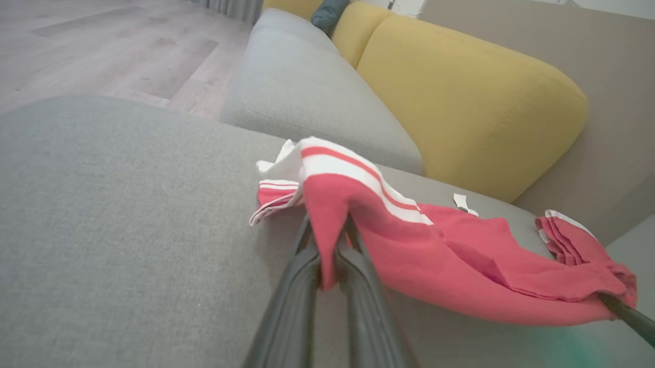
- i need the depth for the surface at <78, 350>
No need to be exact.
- Roughly 5 inches.
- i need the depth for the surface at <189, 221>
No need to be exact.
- Roughly 9 inches.
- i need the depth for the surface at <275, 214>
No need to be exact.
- Roughly 10 inches.
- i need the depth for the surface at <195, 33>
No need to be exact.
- Roughly 77 inches.
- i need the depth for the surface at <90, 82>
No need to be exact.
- Roughly 38 inches.
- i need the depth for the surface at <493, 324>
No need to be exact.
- Roughly 11 inches.
